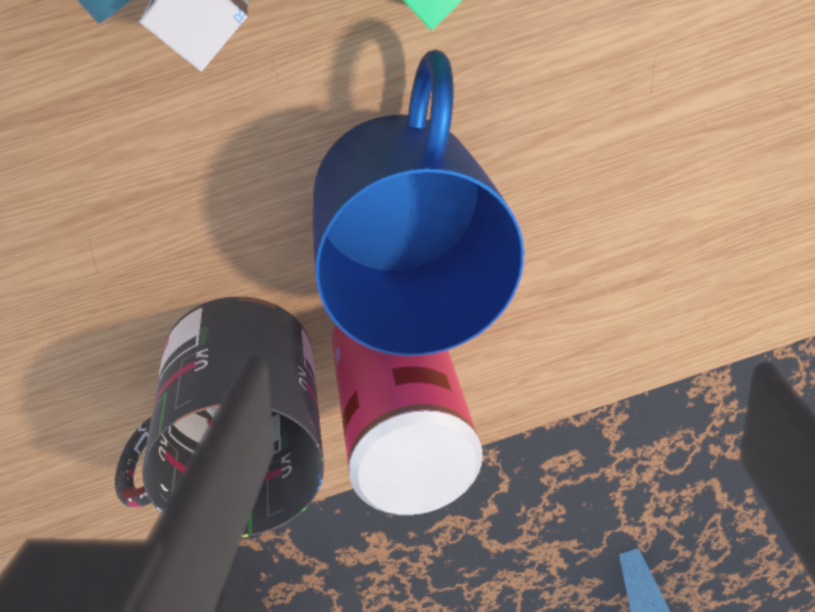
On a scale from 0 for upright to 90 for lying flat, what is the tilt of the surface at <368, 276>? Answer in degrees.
4
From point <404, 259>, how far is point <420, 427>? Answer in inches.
5
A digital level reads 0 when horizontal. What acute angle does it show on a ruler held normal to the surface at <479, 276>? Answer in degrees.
2
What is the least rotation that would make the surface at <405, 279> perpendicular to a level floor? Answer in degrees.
4
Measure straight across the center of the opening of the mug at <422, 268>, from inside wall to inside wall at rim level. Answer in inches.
4
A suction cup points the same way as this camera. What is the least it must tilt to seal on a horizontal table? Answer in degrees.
32
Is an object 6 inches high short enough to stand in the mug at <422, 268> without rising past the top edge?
no
